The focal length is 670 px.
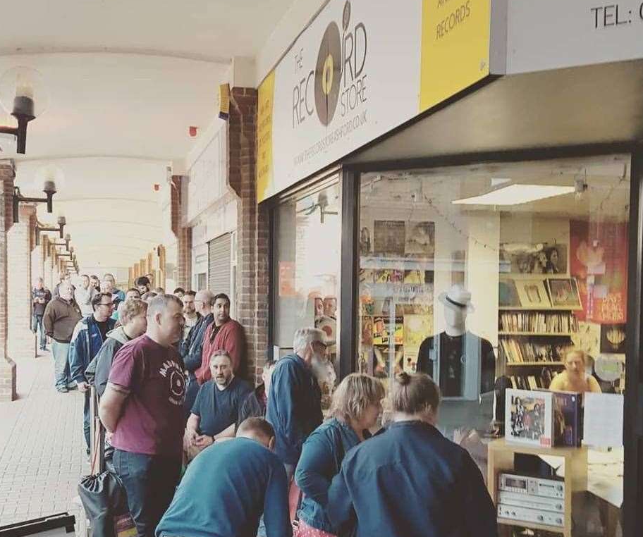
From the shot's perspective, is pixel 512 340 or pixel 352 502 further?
pixel 512 340

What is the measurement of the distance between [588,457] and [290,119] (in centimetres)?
308

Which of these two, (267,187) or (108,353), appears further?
(267,187)

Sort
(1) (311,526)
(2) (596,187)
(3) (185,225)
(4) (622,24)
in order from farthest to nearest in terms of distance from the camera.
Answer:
1. (3) (185,225)
2. (2) (596,187)
3. (1) (311,526)
4. (4) (622,24)

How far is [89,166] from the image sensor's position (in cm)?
1081

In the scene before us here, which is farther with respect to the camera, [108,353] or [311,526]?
[108,353]

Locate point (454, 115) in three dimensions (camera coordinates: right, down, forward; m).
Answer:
(0.60, -0.69, 3.03)

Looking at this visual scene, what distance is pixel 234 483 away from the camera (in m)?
2.50

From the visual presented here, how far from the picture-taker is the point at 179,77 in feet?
22.2

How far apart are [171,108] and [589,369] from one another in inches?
223

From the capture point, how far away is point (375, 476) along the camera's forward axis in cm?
246

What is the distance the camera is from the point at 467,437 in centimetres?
442

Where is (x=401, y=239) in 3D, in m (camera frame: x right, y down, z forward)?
(0.56, -0.20, 4.68)

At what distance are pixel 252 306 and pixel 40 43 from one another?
2968 millimetres

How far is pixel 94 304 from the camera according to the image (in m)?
6.95

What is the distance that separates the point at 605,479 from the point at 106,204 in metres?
13.8

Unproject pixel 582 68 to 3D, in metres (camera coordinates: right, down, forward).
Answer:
(0.91, -0.70, 2.36)

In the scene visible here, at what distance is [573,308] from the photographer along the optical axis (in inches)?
176

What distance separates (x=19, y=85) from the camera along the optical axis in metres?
4.78

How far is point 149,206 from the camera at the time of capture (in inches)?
616

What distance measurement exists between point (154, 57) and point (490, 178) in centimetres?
349

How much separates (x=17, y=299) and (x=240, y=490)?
40.0 ft

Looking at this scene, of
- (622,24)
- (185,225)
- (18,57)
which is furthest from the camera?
(185,225)
